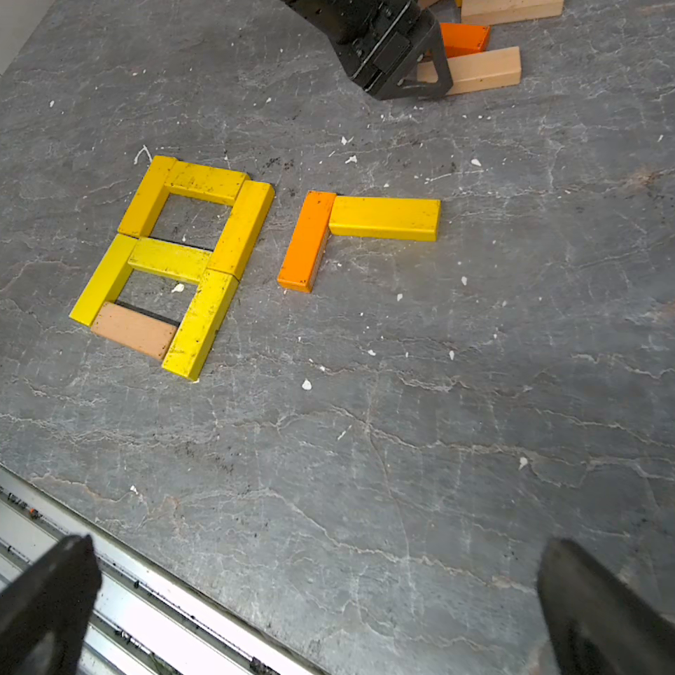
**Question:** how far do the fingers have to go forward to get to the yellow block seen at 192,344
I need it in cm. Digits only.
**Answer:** 26.8

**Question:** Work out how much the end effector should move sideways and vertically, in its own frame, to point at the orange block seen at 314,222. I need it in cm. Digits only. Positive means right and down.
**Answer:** -1.2, 4.4

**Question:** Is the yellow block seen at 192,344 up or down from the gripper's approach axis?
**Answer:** down

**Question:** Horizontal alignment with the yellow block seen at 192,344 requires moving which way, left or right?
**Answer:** left

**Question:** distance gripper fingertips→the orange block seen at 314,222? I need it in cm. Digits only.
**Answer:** 32.9

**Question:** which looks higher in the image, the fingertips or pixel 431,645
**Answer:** the fingertips

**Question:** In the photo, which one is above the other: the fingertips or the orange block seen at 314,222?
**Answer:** the orange block seen at 314,222

